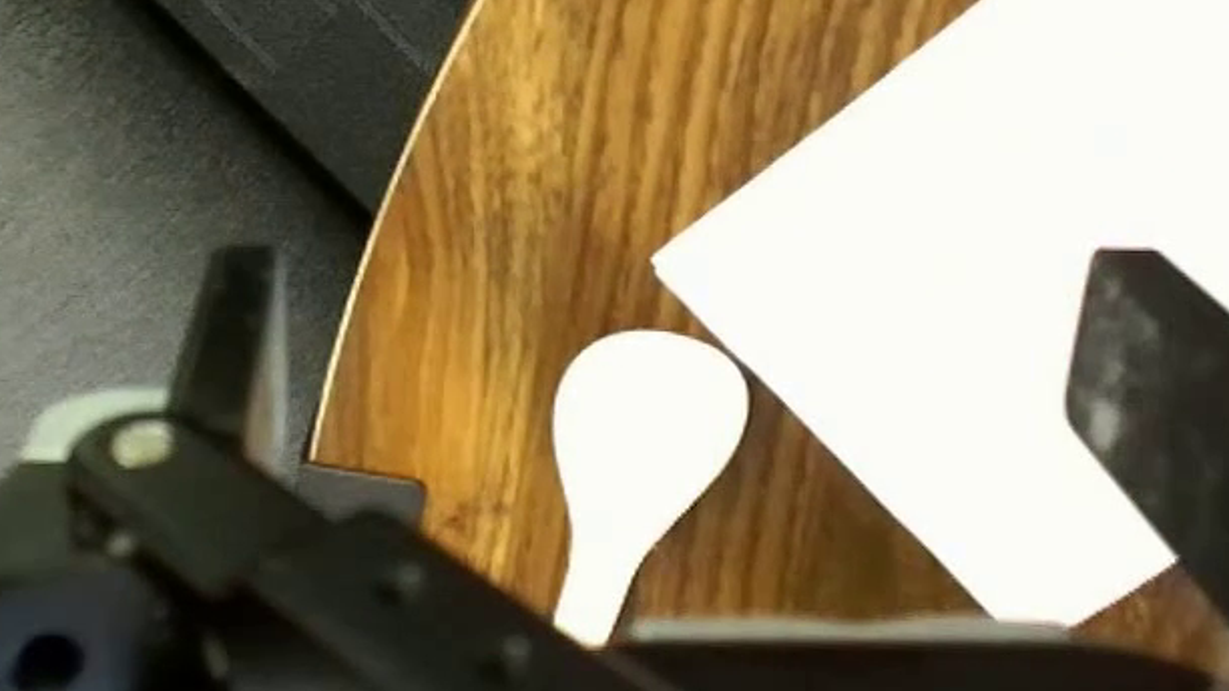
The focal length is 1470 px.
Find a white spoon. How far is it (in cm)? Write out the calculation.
Location: (651, 388)
Opposite edges: (553, 431), (679, 517)
Apparent span = sqrt((679 - 553)^2 + (517 - 431)^2) = 153 px
True span: about 3.2 cm
Depth = focal length * true span / apparent span = 1470 * 3.2 / 153 = 30.7 cm
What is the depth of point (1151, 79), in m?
0.274
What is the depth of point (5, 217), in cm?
105.5
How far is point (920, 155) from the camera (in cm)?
28.3
